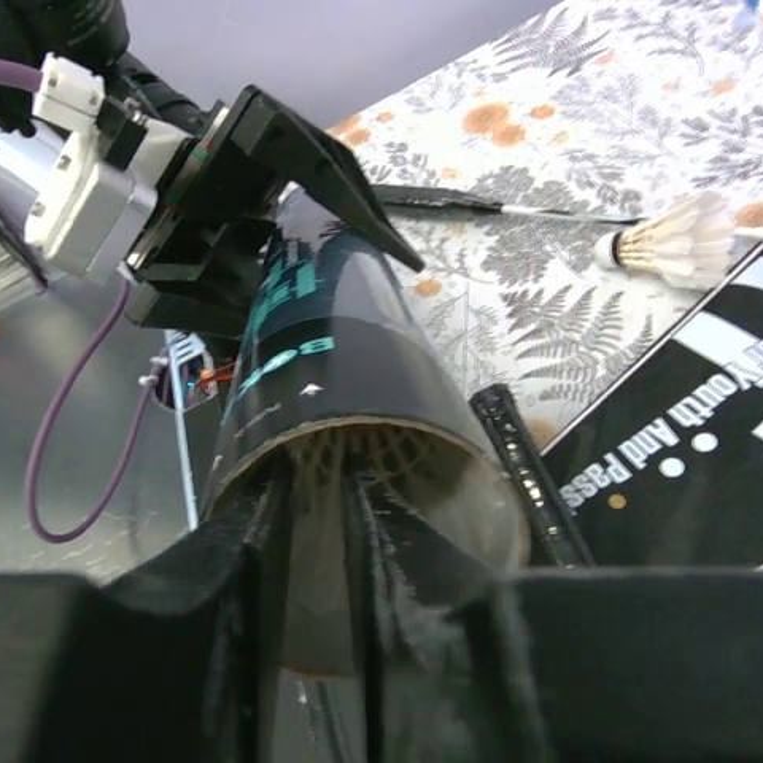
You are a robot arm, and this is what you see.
Centering the tool tip on the white feather shuttlecock at column 684, row 245 calls for a sideways translation of 0.235 meters right.
The along-axis distance from the fingertips to the white feather shuttlecock at column 684, row 245 works out to 0.241 meters.
